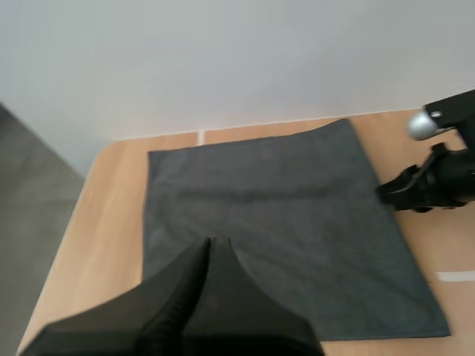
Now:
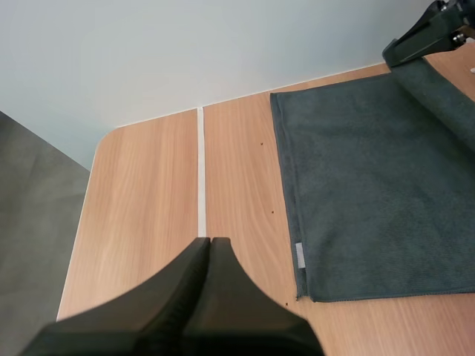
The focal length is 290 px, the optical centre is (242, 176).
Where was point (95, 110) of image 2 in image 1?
[99, 121]
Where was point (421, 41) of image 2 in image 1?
moved
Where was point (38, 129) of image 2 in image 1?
[41, 132]
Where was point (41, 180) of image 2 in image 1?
[30, 180]
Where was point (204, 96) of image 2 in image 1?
[207, 122]
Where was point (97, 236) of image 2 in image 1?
[83, 246]
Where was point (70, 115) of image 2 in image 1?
[75, 123]
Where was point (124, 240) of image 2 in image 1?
[109, 253]
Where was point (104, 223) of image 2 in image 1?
[91, 233]
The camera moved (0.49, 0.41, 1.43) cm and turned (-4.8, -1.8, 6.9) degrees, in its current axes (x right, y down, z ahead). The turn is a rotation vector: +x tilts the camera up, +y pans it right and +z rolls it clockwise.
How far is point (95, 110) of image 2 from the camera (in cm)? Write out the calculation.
In image 1: (99, 121)
Lens distortion: small
With the camera's turn undone = (99, 121) rotated by (4.8, 1.8, -6.9) degrees = (101, 114)
Disparity in x = 101 - 95 = 6 px, too small to triangulate
Depth by eye ~ 53.0 cm
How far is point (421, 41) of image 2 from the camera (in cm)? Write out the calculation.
In image 1: it moved, so can't triangulate
Depth by eye ~ 32.1 cm
